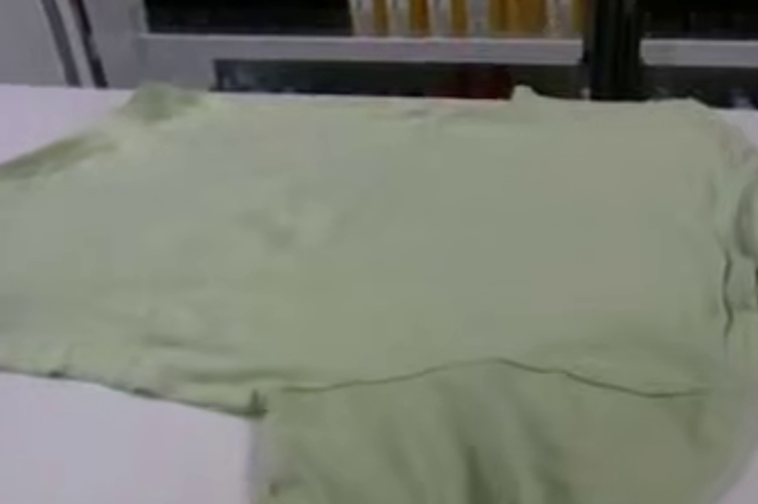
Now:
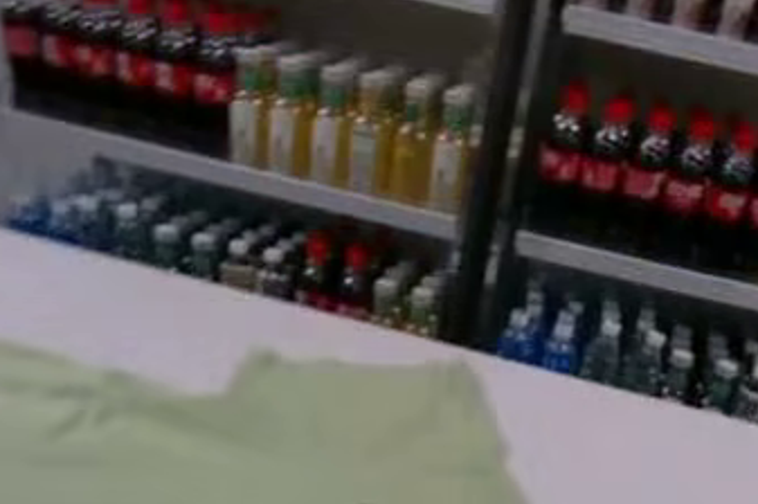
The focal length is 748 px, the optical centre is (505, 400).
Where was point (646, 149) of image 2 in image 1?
out of view
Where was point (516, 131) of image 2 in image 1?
out of view
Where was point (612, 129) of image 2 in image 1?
out of view
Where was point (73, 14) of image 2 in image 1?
out of view
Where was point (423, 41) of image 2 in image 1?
out of view
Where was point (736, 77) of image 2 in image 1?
out of view
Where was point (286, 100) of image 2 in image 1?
out of view
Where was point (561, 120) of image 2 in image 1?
out of view
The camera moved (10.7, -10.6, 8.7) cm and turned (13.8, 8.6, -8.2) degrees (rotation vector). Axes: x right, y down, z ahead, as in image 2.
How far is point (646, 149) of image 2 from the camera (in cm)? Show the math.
Match in image 1: out of view, so can't triangulate
Depth ≈ 123.1 cm
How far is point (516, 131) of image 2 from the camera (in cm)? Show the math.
Match in image 1: out of view, so can't triangulate
Depth ≈ 115.5 cm
